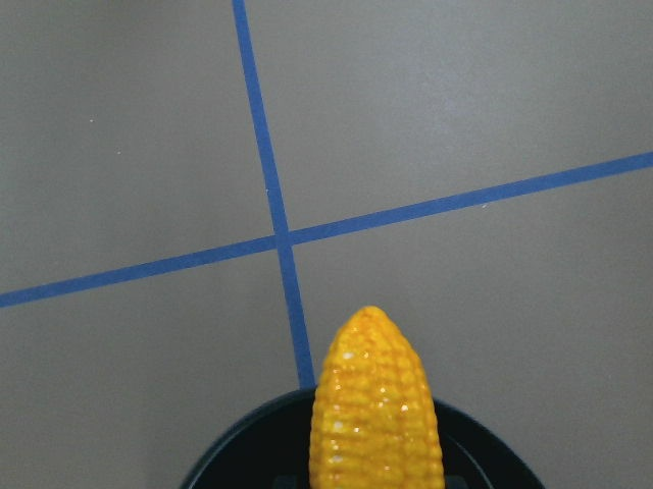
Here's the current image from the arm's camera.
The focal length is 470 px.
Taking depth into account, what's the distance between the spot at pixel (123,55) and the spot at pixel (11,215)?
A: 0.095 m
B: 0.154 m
B
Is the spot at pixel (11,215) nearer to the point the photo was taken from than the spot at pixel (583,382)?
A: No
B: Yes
A
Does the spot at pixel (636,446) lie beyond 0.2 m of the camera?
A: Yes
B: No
A
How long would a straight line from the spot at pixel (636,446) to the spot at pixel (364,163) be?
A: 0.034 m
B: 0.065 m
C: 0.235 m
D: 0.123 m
C
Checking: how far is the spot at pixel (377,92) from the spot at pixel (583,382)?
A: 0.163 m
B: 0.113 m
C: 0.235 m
C
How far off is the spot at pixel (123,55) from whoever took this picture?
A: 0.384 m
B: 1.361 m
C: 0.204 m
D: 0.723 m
A
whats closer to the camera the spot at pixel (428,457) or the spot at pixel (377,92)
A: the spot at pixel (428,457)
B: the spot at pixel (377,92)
A
